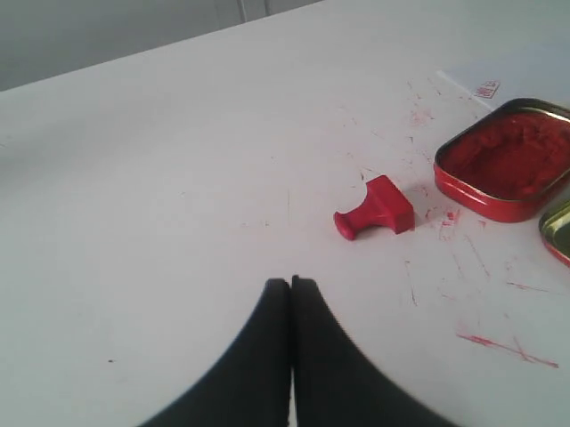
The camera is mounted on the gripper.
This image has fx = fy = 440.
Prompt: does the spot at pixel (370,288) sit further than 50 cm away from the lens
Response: no

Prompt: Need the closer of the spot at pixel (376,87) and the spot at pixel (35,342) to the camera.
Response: the spot at pixel (35,342)

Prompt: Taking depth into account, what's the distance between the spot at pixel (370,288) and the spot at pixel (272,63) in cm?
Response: 37.7 cm

